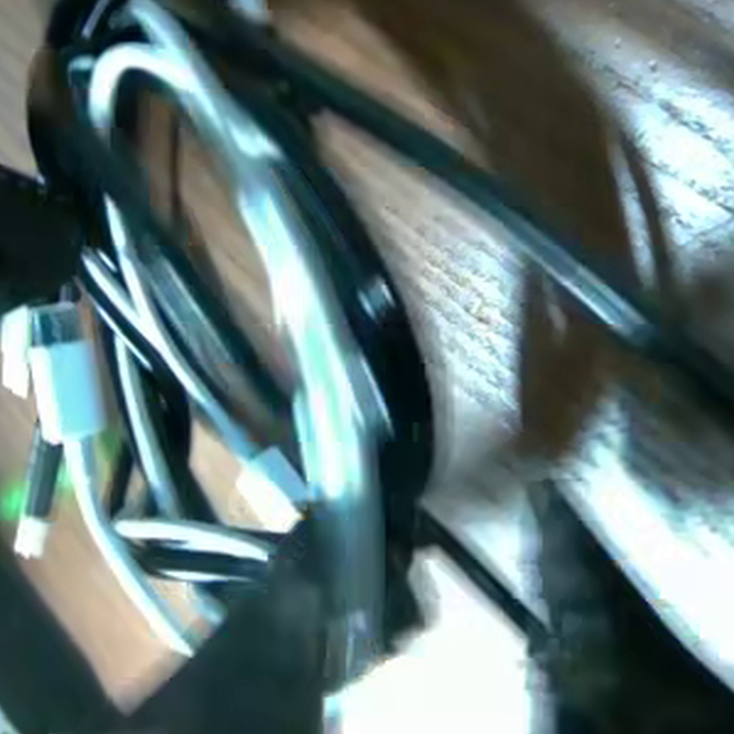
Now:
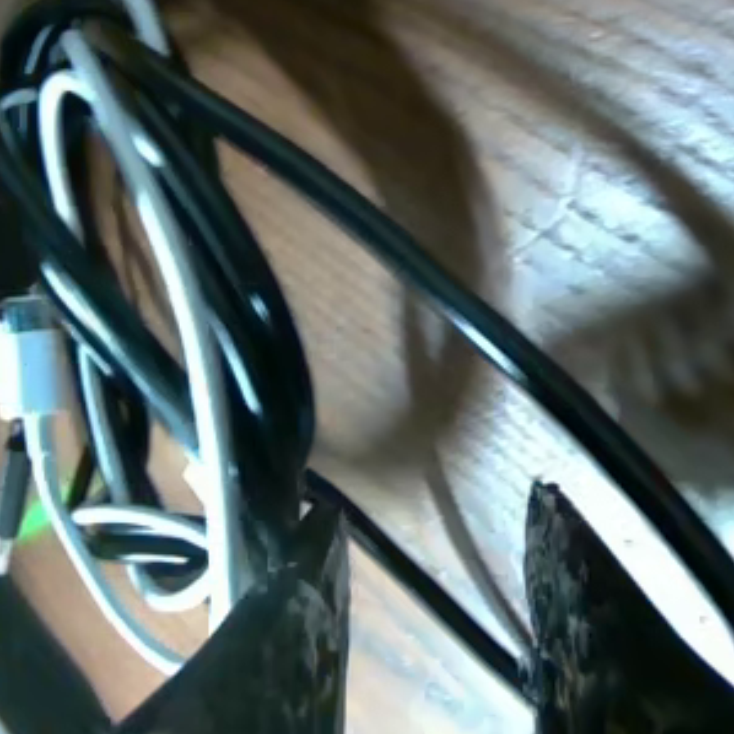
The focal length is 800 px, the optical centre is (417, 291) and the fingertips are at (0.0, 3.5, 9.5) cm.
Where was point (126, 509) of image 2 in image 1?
[178, 524]
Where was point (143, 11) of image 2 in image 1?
out of view
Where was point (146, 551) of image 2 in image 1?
[201, 568]
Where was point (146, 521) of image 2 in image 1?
[200, 537]
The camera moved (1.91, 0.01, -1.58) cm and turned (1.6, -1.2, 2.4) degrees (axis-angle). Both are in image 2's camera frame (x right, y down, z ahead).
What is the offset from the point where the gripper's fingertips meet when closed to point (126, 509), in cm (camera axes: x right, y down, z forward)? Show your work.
Same point in image 1: (178, 524)
Lens distortion: small
With the camera's turn undone = (178, 524) rotated by (-1.6, 1.2, -2.4) degrees = (205, 556)
Shift in x = 205 - 126 = 79 px
Pixels from centre = 205 - 417 = -212 px
Depth = (focal length * move right - pixels from centre * move ahead) / shift = (800 * 1.91 - (-212) * (-1.58)) / 79 = (1528 - 334.96) / 79 = 1193.04 / 79 = 15.1 cm
Right of the camera = (x - centre x) * depth / focal length = (126 - 417) * 15.1 / 800 = -5.5 cm
Down from the camera = (y - centre y) * depth / focal length = (509 - 291) * 15.1 / 800 = 4.1 cm
Offset = (right, down, depth) - fingertips = (-5.5, 4.1, 15.1) - (0.0, 3.5, 9.5) = (-5.5, 0.6, 5.6) cm
Would the fingertips close on that exact spot? no
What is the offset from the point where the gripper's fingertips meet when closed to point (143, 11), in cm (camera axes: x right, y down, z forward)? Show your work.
Same point in image 1: out of view, so can't triangulate
Depth by eye ≈ 12.0 cm
Right of the camera = (x - centre x) * depth / focal length = (143 - 417) * 12.0 / 800 = -4.1 cm
Down from the camera = (y - centre y) * depth / focal length = (11 - 291) * 12.0 / 800 = -4.2 cm
Offset = (right, down, depth) - fingertips = (-4.1, -4.2, 12.0) - (0.0, 3.5, 9.5) = (-4.1, -7.7, 2.5) cm
Would the fingertips close on that exact spot? no
